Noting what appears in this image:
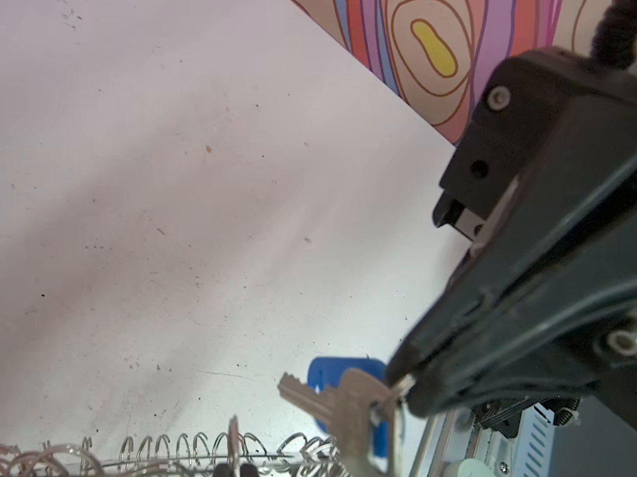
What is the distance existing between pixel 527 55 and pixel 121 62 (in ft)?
1.299

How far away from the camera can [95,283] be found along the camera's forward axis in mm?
277

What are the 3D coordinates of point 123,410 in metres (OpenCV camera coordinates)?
(-0.138, 0.115, 0.249)

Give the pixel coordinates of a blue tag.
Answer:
[333,371]

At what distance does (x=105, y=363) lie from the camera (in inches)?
10.06

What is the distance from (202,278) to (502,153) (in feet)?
0.829

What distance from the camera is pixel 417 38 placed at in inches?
25.60

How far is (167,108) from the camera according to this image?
39.6 cm

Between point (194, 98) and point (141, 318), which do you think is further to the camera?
point (194, 98)

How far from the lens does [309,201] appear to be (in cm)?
43.7

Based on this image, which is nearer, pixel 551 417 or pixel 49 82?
pixel 49 82

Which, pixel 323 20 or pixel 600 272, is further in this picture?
pixel 323 20

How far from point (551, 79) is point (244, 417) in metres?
0.269

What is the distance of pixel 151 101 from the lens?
1.277 feet

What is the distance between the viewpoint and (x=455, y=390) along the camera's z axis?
84 mm

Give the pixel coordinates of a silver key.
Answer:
(353,419)

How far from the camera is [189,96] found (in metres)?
0.420

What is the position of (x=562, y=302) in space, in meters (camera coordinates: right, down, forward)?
(0.044, 0.012, 0.085)

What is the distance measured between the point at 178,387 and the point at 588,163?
0.268 meters
